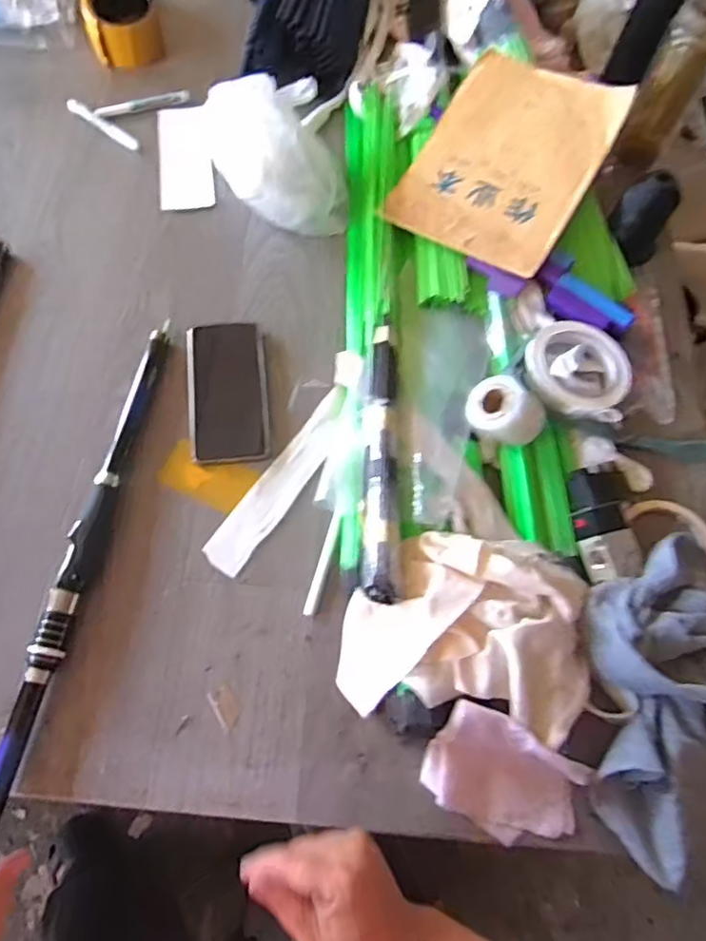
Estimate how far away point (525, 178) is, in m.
0.65
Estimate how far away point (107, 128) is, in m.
0.75
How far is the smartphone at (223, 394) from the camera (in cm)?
61.0
